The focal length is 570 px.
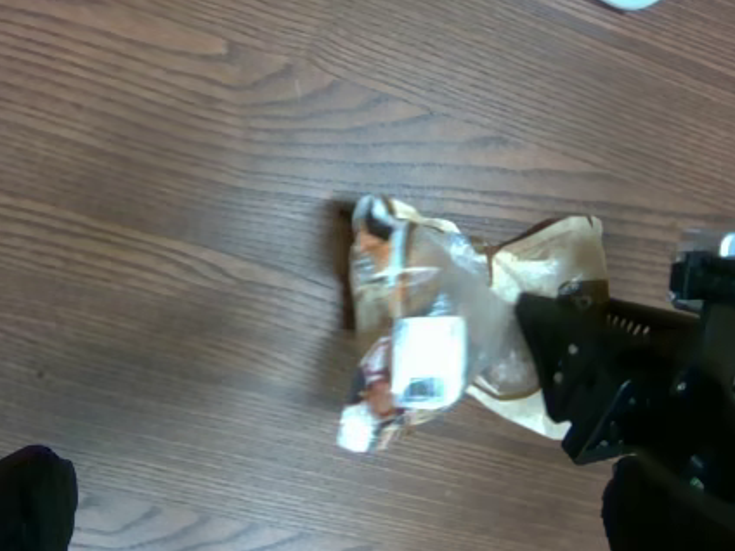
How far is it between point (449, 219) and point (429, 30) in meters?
0.119

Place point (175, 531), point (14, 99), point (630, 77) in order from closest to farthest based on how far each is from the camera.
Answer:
point (14, 99) → point (175, 531) → point (630, 77)

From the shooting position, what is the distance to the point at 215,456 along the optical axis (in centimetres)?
34.4

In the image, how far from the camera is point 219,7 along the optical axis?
0.328m

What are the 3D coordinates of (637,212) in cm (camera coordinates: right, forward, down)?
(18.6, 40.0, -4.4)

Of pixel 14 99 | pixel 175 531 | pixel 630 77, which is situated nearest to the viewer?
pixel 14 99

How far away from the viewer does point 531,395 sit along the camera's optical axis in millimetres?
358

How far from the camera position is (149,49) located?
0.320 metres

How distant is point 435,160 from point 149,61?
0.599 ft

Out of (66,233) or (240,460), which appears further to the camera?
(240,460)

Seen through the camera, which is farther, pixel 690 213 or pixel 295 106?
pixel 690 213

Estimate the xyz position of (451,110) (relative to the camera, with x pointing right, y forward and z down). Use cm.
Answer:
(5.3, 36.4, -10.6)

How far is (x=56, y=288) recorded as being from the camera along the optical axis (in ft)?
1.038

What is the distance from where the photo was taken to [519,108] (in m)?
0.375

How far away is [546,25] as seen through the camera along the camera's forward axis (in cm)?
37.6

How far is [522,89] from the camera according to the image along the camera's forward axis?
14.74 inches

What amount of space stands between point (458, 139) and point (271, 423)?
217mm

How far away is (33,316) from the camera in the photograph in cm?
31.5

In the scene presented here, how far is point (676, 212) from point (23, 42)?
43.2 centimetres

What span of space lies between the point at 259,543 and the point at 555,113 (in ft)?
1.118

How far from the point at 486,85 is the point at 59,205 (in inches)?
10.70

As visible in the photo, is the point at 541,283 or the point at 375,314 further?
the point at 541,283

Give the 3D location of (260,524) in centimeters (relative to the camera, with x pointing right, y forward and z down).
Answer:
(-6.8, 35.3, 15.9)
